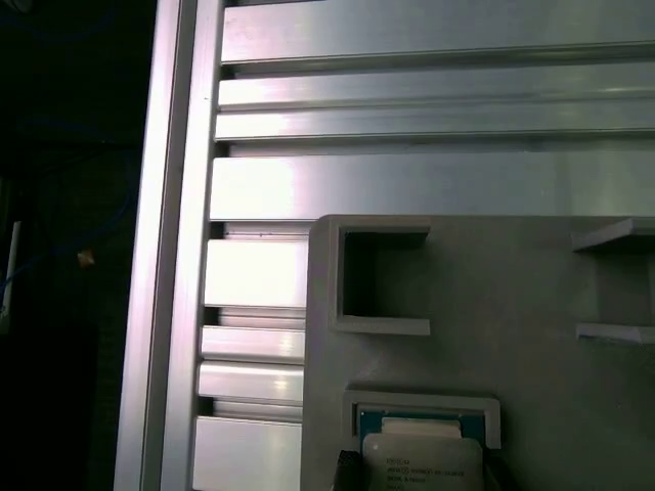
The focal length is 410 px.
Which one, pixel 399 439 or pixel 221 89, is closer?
pixel 399 439

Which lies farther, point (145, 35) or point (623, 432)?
point (145, 35)

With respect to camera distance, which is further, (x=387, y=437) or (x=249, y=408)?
(x=249, y=408)

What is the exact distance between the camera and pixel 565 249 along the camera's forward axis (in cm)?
16.3

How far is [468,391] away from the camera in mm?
161

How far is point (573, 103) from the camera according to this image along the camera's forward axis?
0.574ft

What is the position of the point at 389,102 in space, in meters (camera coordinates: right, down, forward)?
(0.028, -0.068, 0.184)

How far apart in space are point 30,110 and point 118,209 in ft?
1.325

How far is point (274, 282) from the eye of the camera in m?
0.180

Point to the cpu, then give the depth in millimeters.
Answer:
(423, 457), 138 millimeters

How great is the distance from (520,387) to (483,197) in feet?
0.258

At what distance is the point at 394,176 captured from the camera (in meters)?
0.179

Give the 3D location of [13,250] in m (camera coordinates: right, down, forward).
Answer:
(-0.831, -0.002, 1.055)

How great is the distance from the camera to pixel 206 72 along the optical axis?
0.195m

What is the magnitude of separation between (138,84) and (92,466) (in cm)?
99.7

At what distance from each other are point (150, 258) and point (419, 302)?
0.397ft

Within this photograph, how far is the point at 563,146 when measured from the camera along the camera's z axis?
0.174m

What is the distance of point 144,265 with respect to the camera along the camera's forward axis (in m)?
0.183
